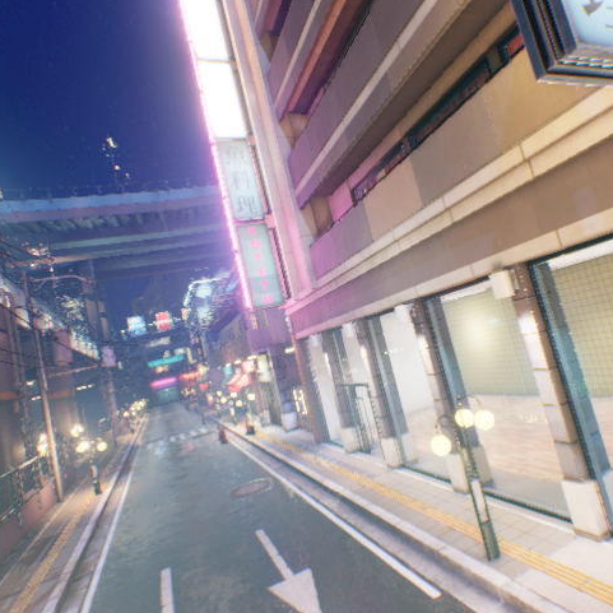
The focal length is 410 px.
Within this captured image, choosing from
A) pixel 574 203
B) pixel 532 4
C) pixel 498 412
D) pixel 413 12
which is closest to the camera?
pixel 532 4

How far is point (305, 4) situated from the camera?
10.6m

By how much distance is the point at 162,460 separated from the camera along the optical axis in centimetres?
2282

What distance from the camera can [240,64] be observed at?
1602 cm

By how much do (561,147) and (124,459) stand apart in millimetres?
27110

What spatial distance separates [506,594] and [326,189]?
11237 mm

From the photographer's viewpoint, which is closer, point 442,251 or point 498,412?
point 442,251

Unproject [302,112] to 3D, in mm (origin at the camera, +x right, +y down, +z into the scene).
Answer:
(-91, -6915, 14435)

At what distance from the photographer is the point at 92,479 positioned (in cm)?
2126

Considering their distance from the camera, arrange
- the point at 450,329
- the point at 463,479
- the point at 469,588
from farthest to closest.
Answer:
the point at 450,329
the point at 463,479
the point at 469,588

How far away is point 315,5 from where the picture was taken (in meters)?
10.1

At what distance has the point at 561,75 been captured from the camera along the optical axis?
3.30m

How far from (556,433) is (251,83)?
51.8ft

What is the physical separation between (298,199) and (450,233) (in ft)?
22.8

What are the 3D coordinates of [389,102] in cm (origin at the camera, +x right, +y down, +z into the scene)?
(189, -461, 901)

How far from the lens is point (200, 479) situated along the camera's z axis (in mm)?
16423

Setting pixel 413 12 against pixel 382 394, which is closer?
pixel 413 12

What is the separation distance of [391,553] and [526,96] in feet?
25.4

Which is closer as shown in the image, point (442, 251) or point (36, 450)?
point (442, 251)

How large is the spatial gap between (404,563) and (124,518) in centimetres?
1070

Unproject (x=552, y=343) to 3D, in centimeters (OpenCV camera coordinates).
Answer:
(382, 57, 610)

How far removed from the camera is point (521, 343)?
15297 millimetres

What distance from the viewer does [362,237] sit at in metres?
10.0
